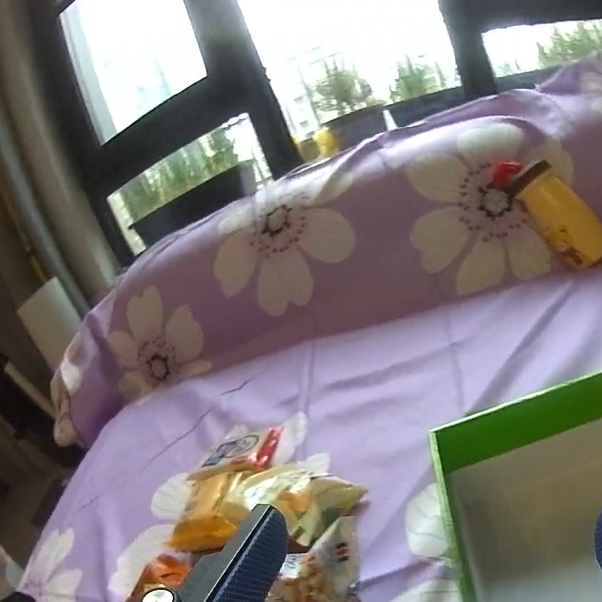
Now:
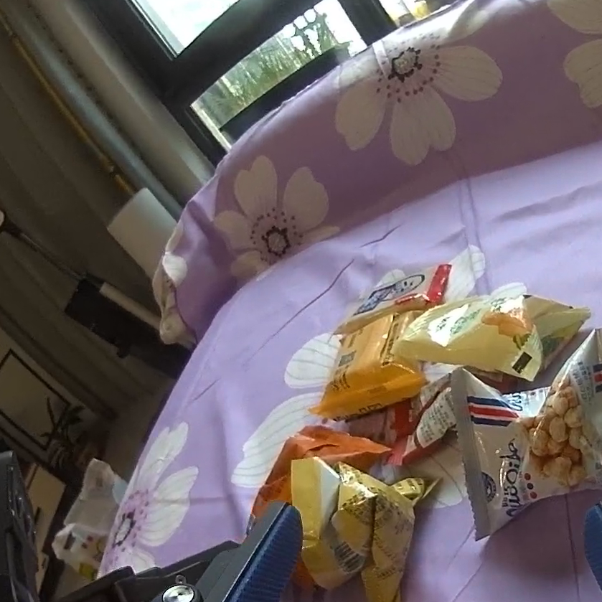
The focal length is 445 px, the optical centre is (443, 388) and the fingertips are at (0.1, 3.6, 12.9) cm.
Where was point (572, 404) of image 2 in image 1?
[315, 571]
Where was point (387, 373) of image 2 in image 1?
[216, 524]
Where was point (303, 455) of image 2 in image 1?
[155, 580]
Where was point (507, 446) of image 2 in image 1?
[279, 593]
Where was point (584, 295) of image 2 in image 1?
[369, 472]
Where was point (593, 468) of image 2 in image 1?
out of view
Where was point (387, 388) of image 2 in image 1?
[215, 536]
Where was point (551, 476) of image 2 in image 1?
out of view
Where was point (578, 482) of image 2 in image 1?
out of view
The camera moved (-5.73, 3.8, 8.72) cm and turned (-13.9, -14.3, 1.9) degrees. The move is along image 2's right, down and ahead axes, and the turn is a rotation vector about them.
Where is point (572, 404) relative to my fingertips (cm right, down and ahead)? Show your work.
In image 1: (315, 571)
Lens distortion: too large to triangulate
Depth by eye ≈ 16.2 cm
Right of the camera = (x − centre x) × depth ÷ focal length = (572 − 443) × 16.2 ÷ 445 = 4.7 cm
Down from the camera = (y − centre y) × depth ÷ focal length = (404 − 388) × 16.2 ÷ 445 = 0.6 cm
From the fingertips = (right, down, depth) − fingertips = (4.7, 0.6, 16.2) − (0.1, 3.6, 12.9) = (4.6, -3.0, 3.3) cm
Would the fingertips close on that exact spot? no
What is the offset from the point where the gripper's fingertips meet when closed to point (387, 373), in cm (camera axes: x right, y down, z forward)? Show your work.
In image 1: (216, 524)
Lens distortion: too large to triangulate
Depth by eye ≈ 25.3 cm
Right of the camera = (x − centre x) × depth ÷ focal length = (387 − 443) × 25.3 ÷ 445 = -3.2 cm
Down from the camera = (y − centre y) × depth ÷ focal length = (373 − 388) × 25.3 ÷ 445 = -0.9 cm
From the fingertips = (right, down, depth) − fingertips = (-3.2, -0.9, 25.3) − (0.1, 3.6, 12.9) = (-3.3, -4.5, 12.4) cm
Would the fingertips close on that exact spot? no
